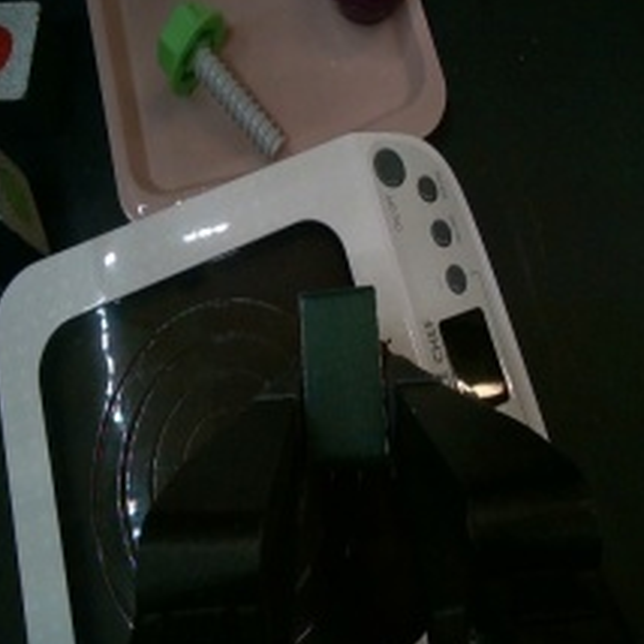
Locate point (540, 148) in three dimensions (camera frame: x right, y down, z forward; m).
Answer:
(0.113, -0.068, 0.240)

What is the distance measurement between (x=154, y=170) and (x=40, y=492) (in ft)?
0.40

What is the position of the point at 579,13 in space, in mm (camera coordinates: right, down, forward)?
(143, -129, 253)

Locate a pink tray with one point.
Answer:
(127, 124)

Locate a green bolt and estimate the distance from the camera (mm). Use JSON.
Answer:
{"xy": [218, 79], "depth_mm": 228}

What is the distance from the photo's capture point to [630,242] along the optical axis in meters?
0.23

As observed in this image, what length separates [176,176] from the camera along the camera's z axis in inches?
9.28

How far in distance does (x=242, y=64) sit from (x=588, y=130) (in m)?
0.18

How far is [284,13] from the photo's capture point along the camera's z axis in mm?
252

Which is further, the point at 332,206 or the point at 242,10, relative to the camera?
the point at 242,10

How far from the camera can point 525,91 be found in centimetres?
24.5

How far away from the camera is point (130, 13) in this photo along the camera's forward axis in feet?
0.82

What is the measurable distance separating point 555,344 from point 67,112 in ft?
0.86

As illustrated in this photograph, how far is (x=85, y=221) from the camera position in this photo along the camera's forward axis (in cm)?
23.5

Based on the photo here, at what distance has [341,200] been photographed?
0.19m

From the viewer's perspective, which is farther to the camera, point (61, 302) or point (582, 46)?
point (582, 46)

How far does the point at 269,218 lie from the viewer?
0.614 ft

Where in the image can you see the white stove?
(233, 245)

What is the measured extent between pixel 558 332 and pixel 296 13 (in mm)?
184
